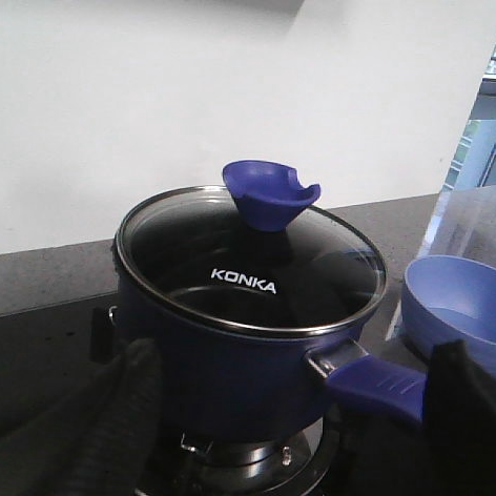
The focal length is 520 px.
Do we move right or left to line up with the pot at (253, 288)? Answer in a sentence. From the hand's current position, the pot is to the left.
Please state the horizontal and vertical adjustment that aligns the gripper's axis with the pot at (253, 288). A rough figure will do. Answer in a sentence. The alignment correction needed for the pot at (253, 288) in the end effector's frame is 21 mm left and 52 mm down.
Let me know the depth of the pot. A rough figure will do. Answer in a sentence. Measured from the camera, the pot is 273 mm away.
